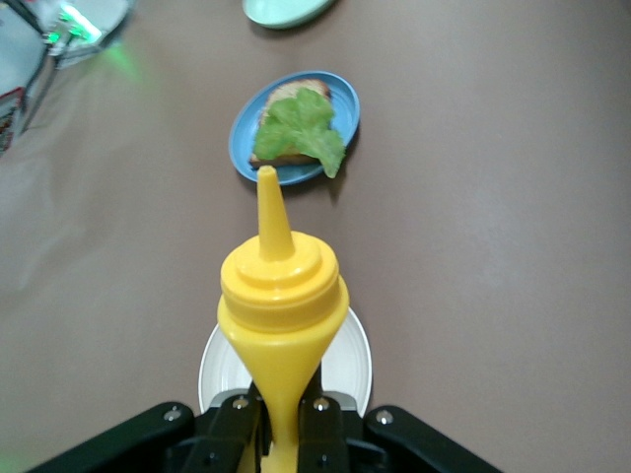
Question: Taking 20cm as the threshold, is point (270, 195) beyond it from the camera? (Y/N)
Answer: N.

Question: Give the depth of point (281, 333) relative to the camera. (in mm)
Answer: 113mm.

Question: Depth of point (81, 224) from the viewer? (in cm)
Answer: 65.7cm.

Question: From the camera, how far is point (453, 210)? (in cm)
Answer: 43.5cm.

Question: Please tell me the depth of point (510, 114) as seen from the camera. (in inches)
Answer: 18.1in.

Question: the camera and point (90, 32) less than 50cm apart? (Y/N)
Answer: N.

